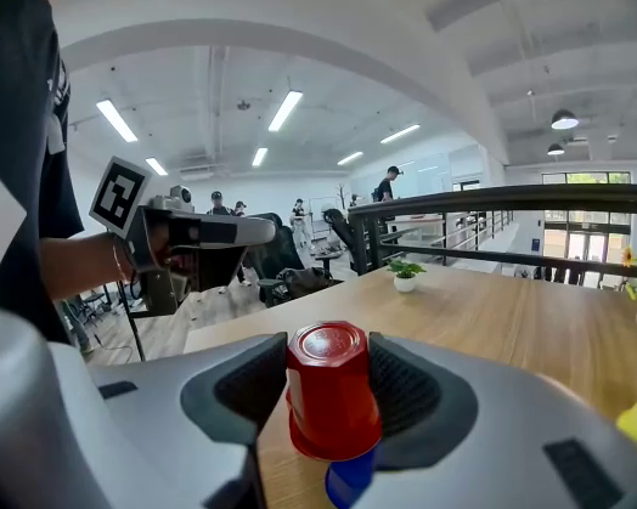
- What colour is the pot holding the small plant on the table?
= White
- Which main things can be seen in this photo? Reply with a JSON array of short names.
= ["red cup", "blue cup", "gripper", "wooden table", "potted plant", "black railing", "office chair", "people", "ceiling lights"]
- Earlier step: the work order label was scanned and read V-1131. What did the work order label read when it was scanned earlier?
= The work order label read V-1131.
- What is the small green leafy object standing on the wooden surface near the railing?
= A potted plant
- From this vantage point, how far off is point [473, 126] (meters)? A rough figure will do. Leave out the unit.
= 2.1
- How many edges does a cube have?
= Twelve
